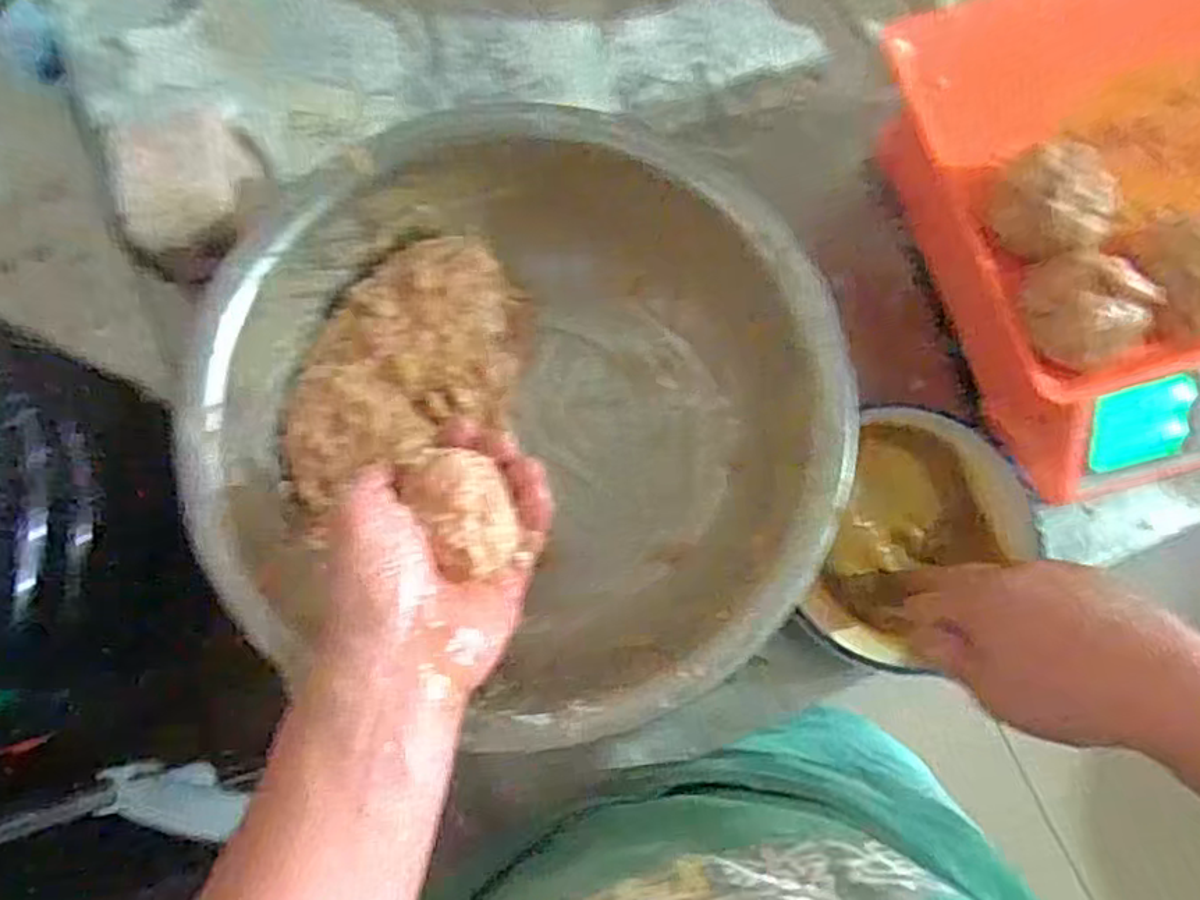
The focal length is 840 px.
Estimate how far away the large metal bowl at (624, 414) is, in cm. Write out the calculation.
Edge pixels: (176, 427), (857, 427)
True size ≈ 41.1 cm
Apparent size = 857 - 176 = 681 px
Distance from the camera = focal length × true size / apparent size = 840 × 41.1 / 681 = 50.7 cm
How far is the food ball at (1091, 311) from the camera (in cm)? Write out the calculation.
Edge pixels: (1017, 300), (1165, 300)
True size ≈ 7.2 cm
Apparent size = 1165 - 1017 = 148 px
Distance from the camera = focal length × true size / apparent size = 840 × 7.2 / 148 = 40.9 cm
